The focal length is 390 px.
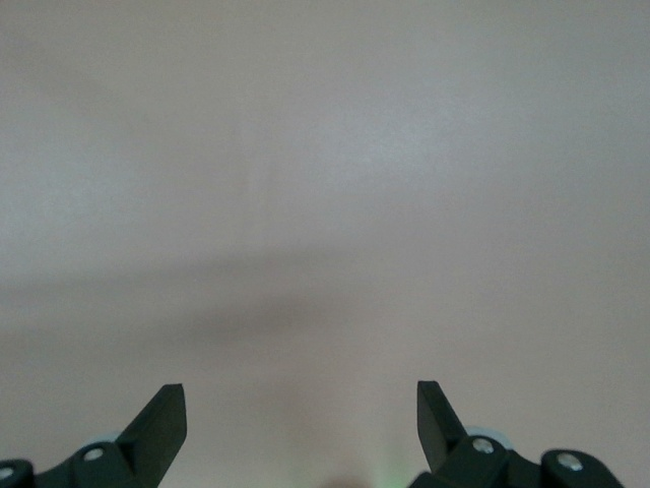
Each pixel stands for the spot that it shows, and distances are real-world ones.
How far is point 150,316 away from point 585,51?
32.84 inches

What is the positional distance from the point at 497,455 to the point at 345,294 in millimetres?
575

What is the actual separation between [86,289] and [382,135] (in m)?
0.572

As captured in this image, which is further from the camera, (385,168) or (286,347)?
(286,347)

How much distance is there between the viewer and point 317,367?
694 millimetres

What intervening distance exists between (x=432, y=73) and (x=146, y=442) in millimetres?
637

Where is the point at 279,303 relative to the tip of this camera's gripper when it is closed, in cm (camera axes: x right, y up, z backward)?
(-7.2, -4.0, -51.5)

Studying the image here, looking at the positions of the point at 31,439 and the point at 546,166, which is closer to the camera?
the point at 546,166

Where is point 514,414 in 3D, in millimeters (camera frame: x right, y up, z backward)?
(334, -301, -697)

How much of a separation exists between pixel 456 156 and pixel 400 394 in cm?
42.2

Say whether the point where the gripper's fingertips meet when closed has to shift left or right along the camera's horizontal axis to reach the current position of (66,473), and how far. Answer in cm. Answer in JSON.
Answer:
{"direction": "left", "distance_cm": 5.7}

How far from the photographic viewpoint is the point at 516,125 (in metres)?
0.625

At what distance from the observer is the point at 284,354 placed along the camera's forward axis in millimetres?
692

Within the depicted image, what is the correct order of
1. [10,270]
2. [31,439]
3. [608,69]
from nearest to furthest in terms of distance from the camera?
[608,69]
[10,270]
[31,439]

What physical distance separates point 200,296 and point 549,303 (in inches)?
23.61

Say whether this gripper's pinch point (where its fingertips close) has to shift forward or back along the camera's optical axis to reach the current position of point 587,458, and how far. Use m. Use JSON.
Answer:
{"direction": "back", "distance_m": 0.070}

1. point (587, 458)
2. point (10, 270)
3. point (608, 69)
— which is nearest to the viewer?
point (587, 458)

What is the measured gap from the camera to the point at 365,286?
2.198ft

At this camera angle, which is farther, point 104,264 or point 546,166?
point 104,264

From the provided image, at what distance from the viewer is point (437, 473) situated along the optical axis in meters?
0.087

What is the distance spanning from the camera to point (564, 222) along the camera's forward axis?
2.115ft

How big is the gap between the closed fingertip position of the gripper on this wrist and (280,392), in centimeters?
58.1

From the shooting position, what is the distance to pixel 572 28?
0.601 m

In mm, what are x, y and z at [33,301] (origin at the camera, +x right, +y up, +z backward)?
(-522, -99, -690)

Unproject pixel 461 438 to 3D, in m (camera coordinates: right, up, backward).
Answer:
(0.039, -0.056, -0.114)

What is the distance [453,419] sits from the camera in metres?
0.117

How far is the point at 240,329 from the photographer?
2.255 ft
